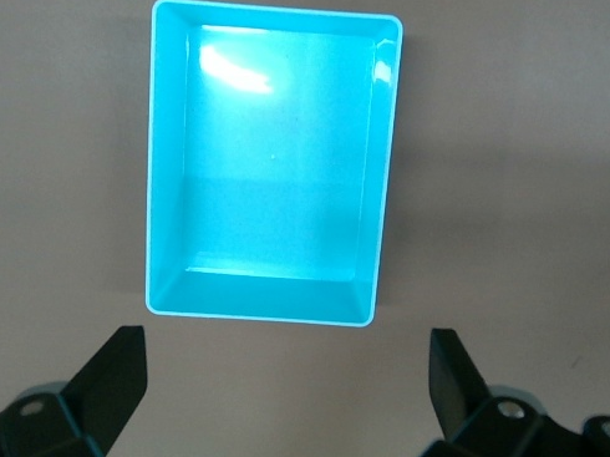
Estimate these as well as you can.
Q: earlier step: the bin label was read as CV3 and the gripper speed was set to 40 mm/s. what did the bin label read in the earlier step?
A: CV3
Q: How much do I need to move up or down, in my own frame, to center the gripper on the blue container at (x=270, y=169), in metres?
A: up: 0.029 meters
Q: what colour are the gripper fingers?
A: mostly black
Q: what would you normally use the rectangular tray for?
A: it's normally used for holding or storing small items.
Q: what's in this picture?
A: an empty bright blue rectangular tray sits on a plain greyish surface, with two black gripper fingers at the bottom corners.
